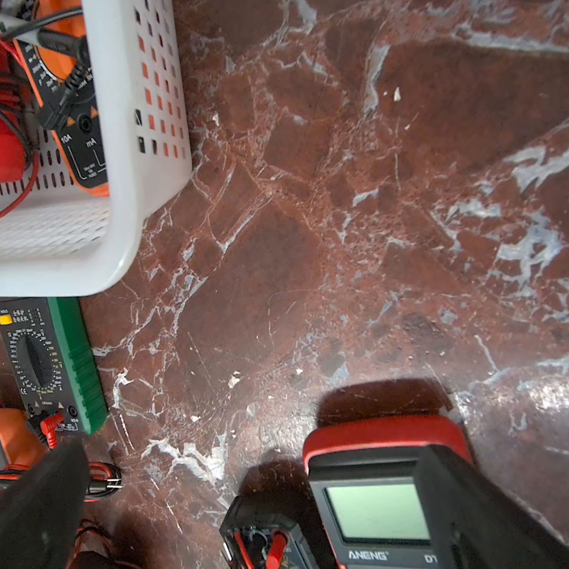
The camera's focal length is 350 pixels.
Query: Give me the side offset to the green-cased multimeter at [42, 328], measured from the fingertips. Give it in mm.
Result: left by 168 mm
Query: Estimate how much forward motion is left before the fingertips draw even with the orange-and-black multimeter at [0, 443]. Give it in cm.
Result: 15.1 cm
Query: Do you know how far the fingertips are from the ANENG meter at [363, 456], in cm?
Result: 12.6 cm
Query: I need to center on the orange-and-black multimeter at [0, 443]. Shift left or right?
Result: left
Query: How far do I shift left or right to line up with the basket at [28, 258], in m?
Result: left by 0.105 m
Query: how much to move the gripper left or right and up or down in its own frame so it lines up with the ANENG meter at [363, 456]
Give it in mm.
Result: right by 62 mm; down by 89 mm
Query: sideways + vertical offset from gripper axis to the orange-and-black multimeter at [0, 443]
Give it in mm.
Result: left by 226 mm; down by 196 mm
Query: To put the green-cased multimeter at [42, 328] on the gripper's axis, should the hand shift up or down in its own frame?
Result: down
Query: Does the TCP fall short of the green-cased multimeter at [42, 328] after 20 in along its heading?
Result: no
